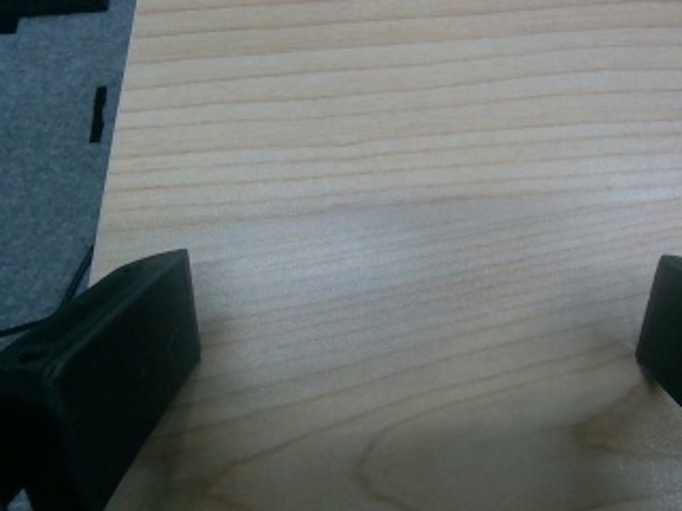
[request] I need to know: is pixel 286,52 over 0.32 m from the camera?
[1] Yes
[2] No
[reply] 2
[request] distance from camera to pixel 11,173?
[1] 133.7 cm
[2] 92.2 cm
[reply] 2
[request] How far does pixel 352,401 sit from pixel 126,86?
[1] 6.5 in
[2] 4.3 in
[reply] 2
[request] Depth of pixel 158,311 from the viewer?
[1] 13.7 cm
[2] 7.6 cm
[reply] 2
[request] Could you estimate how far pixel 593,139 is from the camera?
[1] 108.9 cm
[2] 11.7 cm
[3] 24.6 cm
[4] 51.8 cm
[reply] 2
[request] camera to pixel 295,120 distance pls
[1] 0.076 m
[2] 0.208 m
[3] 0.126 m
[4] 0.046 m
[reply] 3
